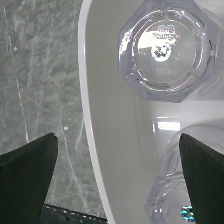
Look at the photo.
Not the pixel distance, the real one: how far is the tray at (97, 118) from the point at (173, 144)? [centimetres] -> 8.4 centimetres.
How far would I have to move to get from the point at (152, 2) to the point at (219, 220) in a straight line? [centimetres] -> 11.9 centimetres.
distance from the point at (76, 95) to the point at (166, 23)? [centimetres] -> 18.1 centimetres.
